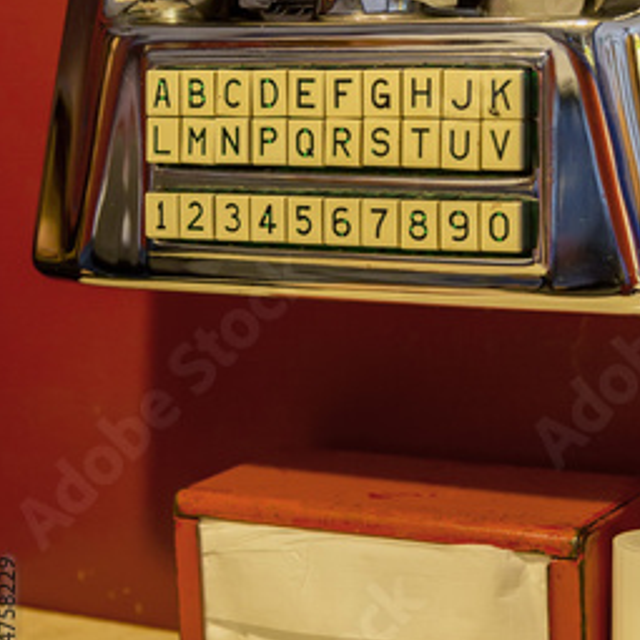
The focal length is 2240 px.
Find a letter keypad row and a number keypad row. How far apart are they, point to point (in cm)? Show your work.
Letter keypad row: pixel (342, 119), depth: about 86.4 cm
Number keypad row: pixel (342, 222), depth: about 86.7 cm
Offset in the image plane: about 4.0 cm
Depth offset = 86.7 - 86.4 = 0.3 cm
Total distance = sqrt(offset in the image plane^2 + depth offset^2) = sqrt(4.0^2 + 0.3^2) = 4.0 cm
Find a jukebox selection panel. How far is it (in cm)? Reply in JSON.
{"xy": [347, 151], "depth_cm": 86.3}
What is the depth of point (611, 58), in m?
0.83
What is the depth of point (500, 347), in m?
1.04
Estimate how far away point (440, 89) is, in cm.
84.4
